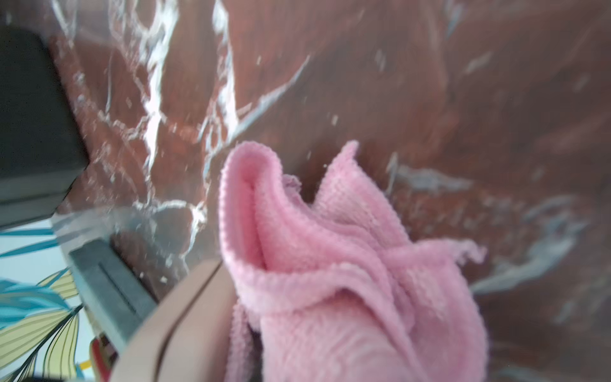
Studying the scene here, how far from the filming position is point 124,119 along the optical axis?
0.580 feet

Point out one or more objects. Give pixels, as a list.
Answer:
- case (185,324)
- cloth (347,264)

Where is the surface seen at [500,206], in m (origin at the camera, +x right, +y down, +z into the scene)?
(0.056, 0.005, 0.060)

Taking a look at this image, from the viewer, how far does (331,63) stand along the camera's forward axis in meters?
0.077

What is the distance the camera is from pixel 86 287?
0.742 feet

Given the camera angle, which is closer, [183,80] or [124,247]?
[183,80]

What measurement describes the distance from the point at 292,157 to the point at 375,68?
44 millimetres

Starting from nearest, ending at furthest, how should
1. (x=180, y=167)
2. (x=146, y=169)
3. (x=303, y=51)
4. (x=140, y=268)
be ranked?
(x=303, y=51)
(x=180, y=167)
(x=146, y=169)
(x=140, y=268)

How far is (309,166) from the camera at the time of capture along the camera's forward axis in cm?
9.1

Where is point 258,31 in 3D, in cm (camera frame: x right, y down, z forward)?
(-1.8, -6.2, 9.1)

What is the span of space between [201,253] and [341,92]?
0.451ft

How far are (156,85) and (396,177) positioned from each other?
156mm

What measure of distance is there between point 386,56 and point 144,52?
0.155m

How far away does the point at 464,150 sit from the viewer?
0.203ft

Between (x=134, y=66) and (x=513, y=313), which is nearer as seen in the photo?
(x=513, y=313)

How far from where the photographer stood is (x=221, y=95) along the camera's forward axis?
0.111m

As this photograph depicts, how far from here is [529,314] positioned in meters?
0.062

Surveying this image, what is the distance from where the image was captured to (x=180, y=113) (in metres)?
0.133
